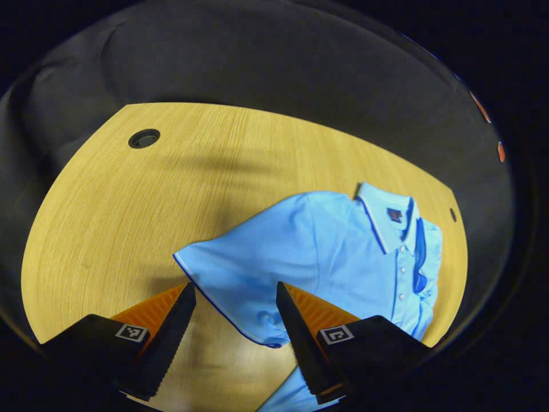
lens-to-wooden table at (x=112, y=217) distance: 15 cm
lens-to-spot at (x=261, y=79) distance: 25 cm
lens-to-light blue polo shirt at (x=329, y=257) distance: 20 cm
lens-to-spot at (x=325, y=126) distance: 34 cm
